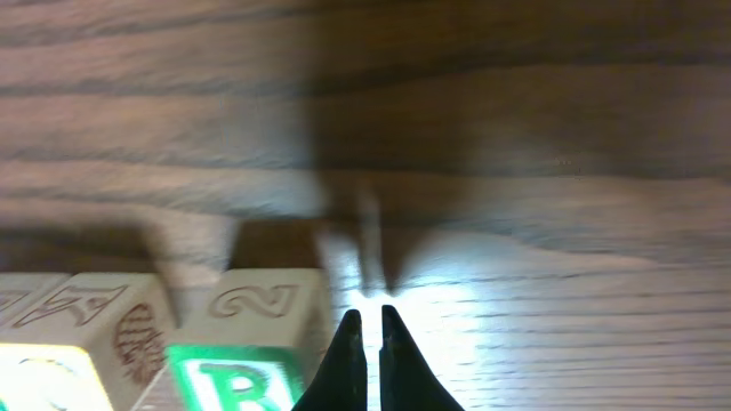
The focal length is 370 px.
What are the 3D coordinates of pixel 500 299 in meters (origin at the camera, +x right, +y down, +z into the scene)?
(0.038, 0.026, 0.101)

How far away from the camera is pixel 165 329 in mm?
113

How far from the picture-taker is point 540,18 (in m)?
0.074

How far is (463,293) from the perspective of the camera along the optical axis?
0.101 metres

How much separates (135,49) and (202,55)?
0.017m

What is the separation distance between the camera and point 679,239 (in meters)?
0.088

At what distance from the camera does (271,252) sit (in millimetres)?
104

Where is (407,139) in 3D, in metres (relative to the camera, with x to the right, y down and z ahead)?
(0.011, -0.015, 0.087)

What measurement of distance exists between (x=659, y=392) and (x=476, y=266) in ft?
0.224

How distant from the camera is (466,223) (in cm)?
9.3

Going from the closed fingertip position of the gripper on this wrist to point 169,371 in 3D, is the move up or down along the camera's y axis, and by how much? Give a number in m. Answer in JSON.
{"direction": "down", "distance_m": 0.024}

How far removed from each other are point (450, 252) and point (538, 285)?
25 mm

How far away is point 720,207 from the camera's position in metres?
0.084

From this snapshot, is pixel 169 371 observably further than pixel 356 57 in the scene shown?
Yes

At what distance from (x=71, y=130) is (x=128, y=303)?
1.90 inches

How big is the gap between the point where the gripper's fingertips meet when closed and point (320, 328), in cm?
1.1

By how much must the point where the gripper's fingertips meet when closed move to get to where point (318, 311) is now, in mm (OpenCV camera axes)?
(-11, -7, 2)

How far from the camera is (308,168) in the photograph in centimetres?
9.2

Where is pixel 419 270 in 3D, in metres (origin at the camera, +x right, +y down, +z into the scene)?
(0.016, 0.018, 0.100)

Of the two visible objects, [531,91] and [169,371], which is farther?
[169,371]

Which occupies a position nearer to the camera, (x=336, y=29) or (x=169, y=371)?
(x=336, y=29)

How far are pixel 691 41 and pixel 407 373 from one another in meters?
0.084

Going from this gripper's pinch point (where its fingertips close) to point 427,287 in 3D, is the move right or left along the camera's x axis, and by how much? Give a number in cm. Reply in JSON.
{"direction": "right", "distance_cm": 1.8}

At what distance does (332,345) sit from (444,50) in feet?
0.215

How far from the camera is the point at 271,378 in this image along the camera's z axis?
3.29 inches
